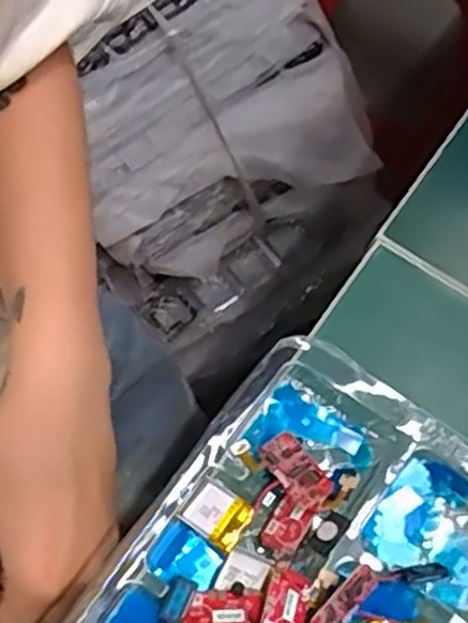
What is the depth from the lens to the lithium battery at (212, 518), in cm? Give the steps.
Opposite edges: (193, 497), (241, 535)
Real size across the line of sight ≈ 2.1 cm
Size in the image = √((241 − 193)² + (535 − 497)²) = 61 px
Focal length ≈ 770 px
Distance from the camera = focal length × real size ÷ size in the image = 770 × 2.1 ÷ 61 = 26.5 cm
